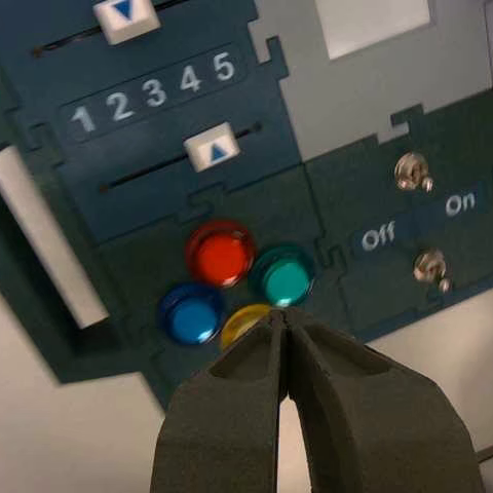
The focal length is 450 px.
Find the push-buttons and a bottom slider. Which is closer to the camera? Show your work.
Push-buttons: at (222, 255), depth: about 19.7 cm
Bottom slider: at (212, 151), depth: about 17.5 cm
Comparison: 17.5 < 19.7
Answer: bottom slider
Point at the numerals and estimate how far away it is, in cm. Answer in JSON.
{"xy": [155, 91], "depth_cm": 17.7}
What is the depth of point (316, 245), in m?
0.216
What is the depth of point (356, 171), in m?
0.207
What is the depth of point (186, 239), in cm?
20.1
